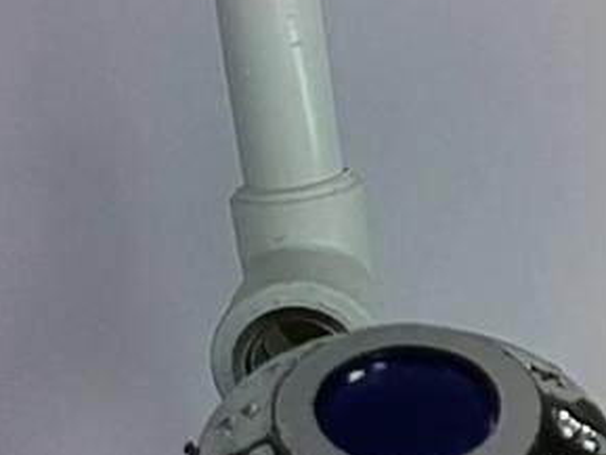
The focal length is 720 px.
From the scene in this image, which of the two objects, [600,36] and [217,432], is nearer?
[217,432]

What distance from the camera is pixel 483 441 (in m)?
0.06

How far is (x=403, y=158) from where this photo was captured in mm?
614

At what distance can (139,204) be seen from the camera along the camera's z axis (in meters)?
0.62

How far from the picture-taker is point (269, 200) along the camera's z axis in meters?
0.17

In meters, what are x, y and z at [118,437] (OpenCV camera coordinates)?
(-0.169, 0.186, 0.619)

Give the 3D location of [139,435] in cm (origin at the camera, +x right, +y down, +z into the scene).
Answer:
(-14.9, 18.3, 61.8)

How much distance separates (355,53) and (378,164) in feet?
0.33

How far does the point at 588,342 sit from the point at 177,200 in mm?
384

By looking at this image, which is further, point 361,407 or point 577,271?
point 577,271

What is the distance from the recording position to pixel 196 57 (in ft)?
2.05

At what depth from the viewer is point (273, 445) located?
63 millimetres

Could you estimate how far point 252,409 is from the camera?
0.220ft

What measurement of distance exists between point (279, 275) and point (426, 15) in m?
0.51

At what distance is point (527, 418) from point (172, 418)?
0.59m

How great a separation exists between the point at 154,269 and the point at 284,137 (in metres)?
0.47

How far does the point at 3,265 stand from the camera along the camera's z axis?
628mm

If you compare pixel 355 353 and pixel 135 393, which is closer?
pixel 355 353

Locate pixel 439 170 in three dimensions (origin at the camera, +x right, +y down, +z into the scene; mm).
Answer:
(117, -49, 613)

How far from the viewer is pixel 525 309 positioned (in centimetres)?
60.6

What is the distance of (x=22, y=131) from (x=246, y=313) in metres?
0.55
